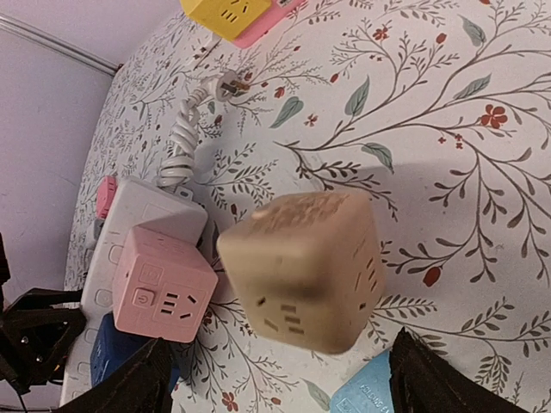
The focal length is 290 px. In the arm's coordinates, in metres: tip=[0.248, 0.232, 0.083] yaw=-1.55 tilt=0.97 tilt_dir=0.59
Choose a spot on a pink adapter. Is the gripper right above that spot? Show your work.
Pink adapter: pixel (165, 281)
Where the gripper would land: (365, 330)
Gap right in the picture ~ -0.100 m
Gap up in the picture ~ 0.030 m
Picture right, in the arm's axes = (cos(yaw), sin(yaw)) = (cos(-1.55), sin(-1.55)) = (0.021, -1.000)
Picture up, in the arm's axes = (-sin(yaw), cos(yaw)) = (1.000, 0.021)
Move = gap right * picture right + gap up * picture up = -0.100 * (0.021, -1.000) + 0.030 * (1.000, 0.021) = (0.028, 0.101) m
Goal = tip + move = (0.248, 0.232) + (0.028, 0.101) = (0.276, 0.333) m
Distance to move = sqrt(0.028**2 + 0.101**2) = 0.105 m
Lined up (within 0.02 m)? 0.105 >= 0.02, so no
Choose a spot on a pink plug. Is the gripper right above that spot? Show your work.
Pink plug: pixel (108, 187)
Where the gripper would land: (365, 330)
Gap right in the picture ~ -0.391 m
Gap up in the picture ~ 0.190 m
Picture right, in the arm's axes = (cos(yaw), sin(yaw)) = (cos(-1.55), sin(-1.55)) = (0.021, -1.000)
Picture up, in the arm's axes = (-sin(yaw), cos(yaw)) = (1.000, 0.021)
Move = gap right * picture right + gap up * picture up = -0.391 * (0.021, -1.000) + 0.190 * (1.000, 0.021) = (0.182, 0.395) m
Goal = tip + move = (0.248, 0.232) + (0.182, 0.395) = (0.430, 0.627) m
Distance to move = sqrt(0.182**2 + 0.395**2) = 0.435 m
Lined up (within 0.02 m)? 0.435 >= 0.02, so no
